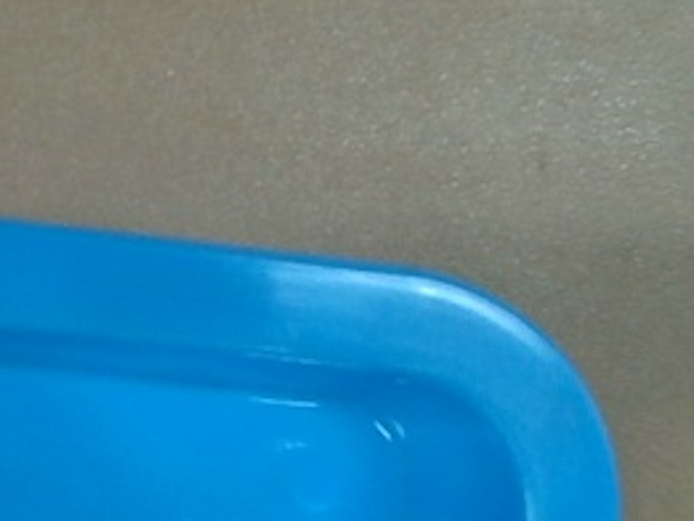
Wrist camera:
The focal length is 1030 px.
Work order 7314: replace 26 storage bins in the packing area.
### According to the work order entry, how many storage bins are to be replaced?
26 storage bins

### Looking at this photo, is pixel (381, 373) farther from the camera than pixel (498, 272)? Reply YES or NO.
NO

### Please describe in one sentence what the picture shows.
The picture shows the rounded corner of a glossy blue tray-like container resting on a plain greyish-brown surface.

### How far into the scene is pixel (256, 397), counting from the camera? In cm, please.
16.6 cm

### Depth of pixel (652, 288) from the viewer? In cm, please.
18.6 cm

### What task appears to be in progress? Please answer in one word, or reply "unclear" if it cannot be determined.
Unclear

### Please tell me the depth of the blue tray at (490, 421) as seen from the camera. In cm, please.
14.5 cm

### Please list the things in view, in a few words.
Blue tray, greyish-brown surface

